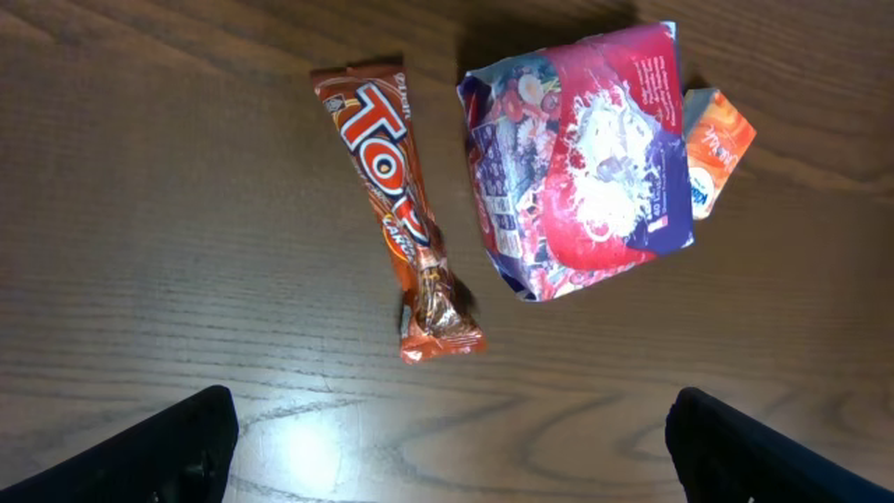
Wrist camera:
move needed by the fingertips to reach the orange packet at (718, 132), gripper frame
176 mm to the right, 13 mm up and 231 mm forward in the hand's frame.
